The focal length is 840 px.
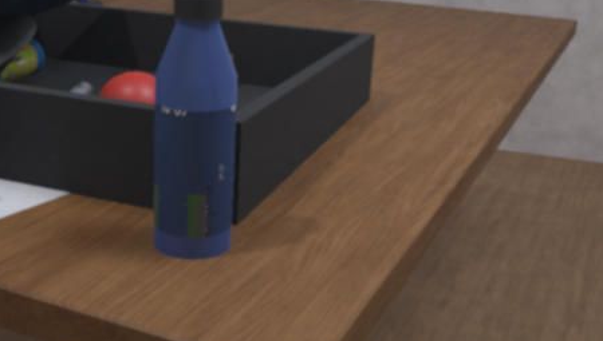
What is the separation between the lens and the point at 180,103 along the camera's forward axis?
0.50 metres

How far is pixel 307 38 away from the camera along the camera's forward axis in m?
0.93

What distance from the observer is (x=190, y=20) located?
49.1 centimetres

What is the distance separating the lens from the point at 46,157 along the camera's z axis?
0.62 m

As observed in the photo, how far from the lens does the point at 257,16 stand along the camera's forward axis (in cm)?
147.5

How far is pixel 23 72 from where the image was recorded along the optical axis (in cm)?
91.3

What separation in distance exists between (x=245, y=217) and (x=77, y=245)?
0.12 meters

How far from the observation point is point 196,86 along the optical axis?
0.49m

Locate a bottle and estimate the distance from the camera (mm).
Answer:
(194,133), 501 mm

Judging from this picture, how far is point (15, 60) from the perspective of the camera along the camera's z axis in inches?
35.14

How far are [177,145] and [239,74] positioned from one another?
47.6cm

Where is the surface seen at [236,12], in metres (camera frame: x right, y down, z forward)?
(-0.118, -0.286, 1.506)

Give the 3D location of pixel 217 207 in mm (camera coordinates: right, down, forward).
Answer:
(-53, 23, 524)
